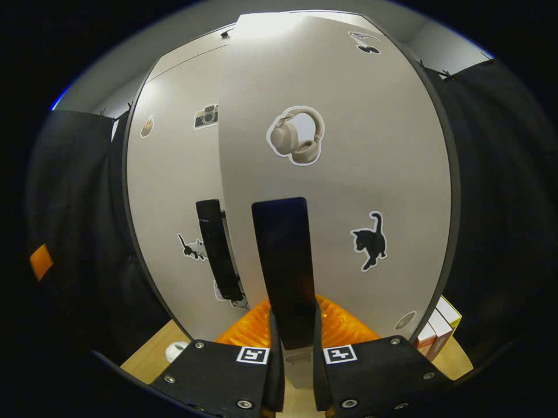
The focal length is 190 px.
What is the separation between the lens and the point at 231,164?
0.423 feet

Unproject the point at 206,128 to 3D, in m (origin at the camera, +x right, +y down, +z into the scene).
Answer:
(-0.086, -0.105, 0.184)

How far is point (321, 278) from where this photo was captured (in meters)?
0.154

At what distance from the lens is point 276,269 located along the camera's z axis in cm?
12.4

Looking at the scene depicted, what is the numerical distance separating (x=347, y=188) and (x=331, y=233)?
0.144ft

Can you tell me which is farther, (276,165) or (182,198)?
(182,198)

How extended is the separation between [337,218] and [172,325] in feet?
1.628

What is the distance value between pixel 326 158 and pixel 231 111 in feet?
0.282

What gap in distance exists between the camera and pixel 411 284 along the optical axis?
0.171m

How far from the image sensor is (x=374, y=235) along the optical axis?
153 mm

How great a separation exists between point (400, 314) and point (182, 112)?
42.4cm

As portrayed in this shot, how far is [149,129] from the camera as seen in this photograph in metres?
0.185

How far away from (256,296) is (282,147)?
0.140 meters

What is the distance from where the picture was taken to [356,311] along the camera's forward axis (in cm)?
16.9

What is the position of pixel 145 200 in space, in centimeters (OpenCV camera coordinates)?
(-18.3, -1.4, 20.6)

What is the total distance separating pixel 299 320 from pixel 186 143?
0.236m

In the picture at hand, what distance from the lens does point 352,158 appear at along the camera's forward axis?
0.454 ft

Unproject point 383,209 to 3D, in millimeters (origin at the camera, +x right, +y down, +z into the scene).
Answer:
(95, 0, 150)

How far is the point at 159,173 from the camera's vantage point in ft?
0.656

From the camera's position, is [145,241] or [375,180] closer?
[375,180]

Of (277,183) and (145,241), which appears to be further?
(145,241)
